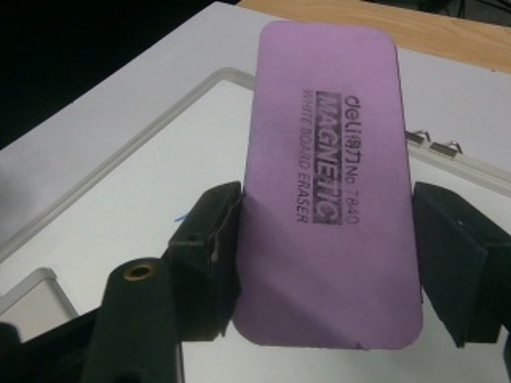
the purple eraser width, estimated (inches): 1.8
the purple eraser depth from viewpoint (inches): 3.4
